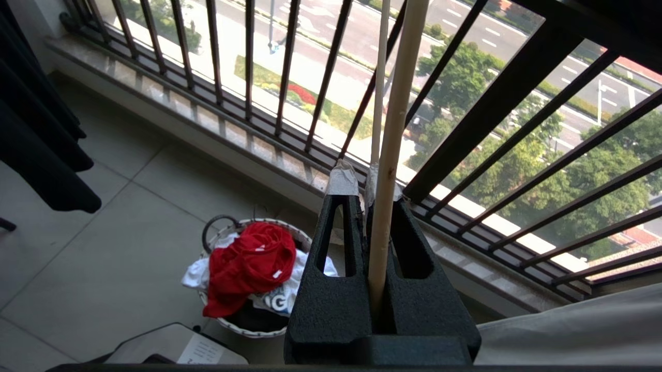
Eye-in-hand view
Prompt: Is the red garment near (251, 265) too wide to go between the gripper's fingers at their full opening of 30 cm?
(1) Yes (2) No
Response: 2

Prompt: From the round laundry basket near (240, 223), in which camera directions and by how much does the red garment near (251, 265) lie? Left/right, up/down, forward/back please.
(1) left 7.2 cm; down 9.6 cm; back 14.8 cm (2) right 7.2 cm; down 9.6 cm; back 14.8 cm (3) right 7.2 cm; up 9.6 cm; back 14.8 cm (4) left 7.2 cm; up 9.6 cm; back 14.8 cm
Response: 2

